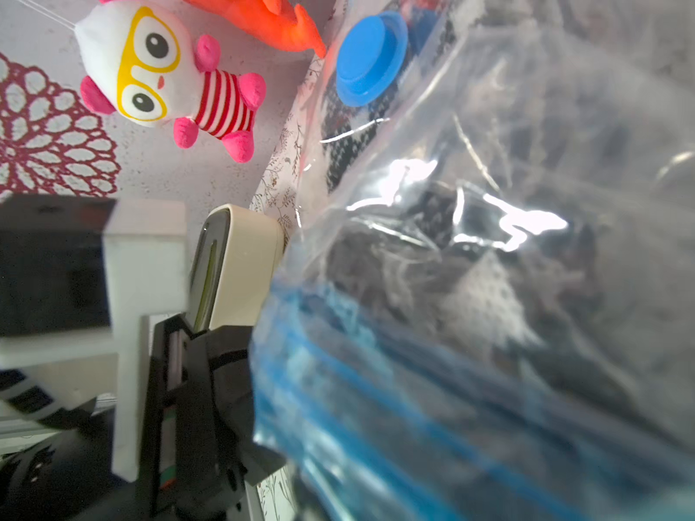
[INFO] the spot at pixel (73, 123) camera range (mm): 409
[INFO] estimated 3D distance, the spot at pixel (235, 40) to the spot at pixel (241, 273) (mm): 319
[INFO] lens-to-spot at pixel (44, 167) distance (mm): 417
